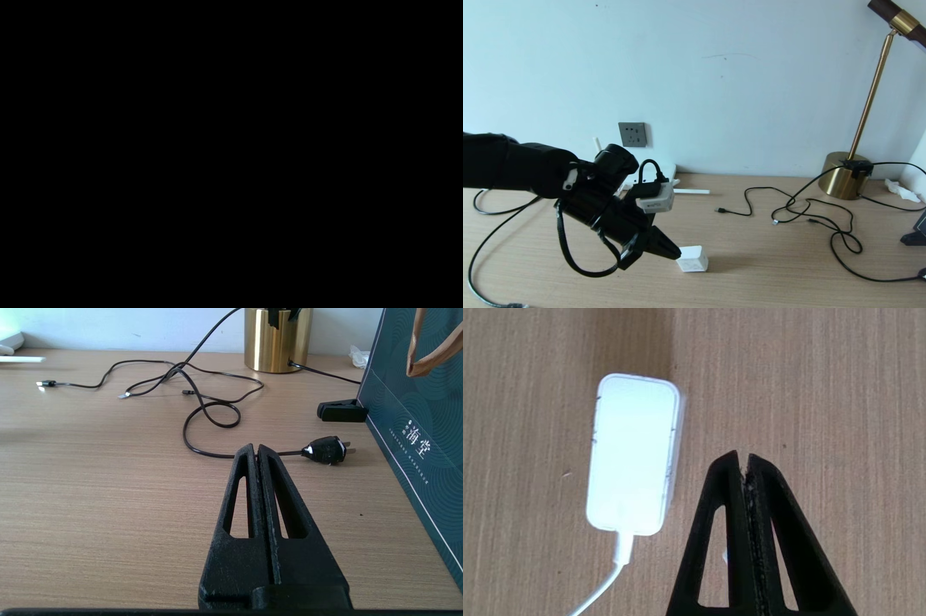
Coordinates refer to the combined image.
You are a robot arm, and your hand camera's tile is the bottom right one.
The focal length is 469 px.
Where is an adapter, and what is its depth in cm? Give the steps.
Position in the image: (634, 454)
Endpoints: (622, 529), (641, 377)
Size in the image = sqrt((641 - 622)**2 + (529 - 377)**2) = 153 px
Actual size ~ 5.3 cm
Distance = focal length * actual size / size in the image = 469 * 5.3 / 153 = 16.2 cm
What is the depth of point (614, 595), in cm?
20.4
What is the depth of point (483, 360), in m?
0.215
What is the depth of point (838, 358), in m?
0.220
